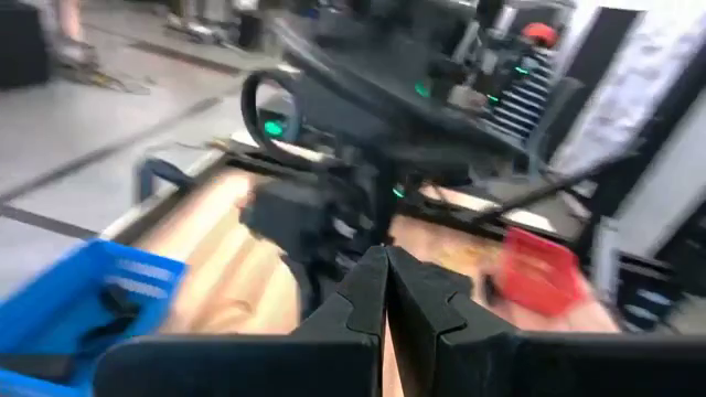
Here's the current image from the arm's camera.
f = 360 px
Operator: please estimate depth for the surface at [209, 183]
Robot: Its depth is about 63.4 cm.
Operator: Using depth, how far is the surface at [64, 275] from the surface at [270, 308]?
Robot: About 21.1 cm.
Operator: How far back from the surface at [64, 275] is the surface at [235, 66] along the optical axis?
Robot: That's about 446.0 cm.
Operator: Where along the depth axis is the surface at [643, 242], counting from the camera?
Robot: Somewhere near 75.3 cm.
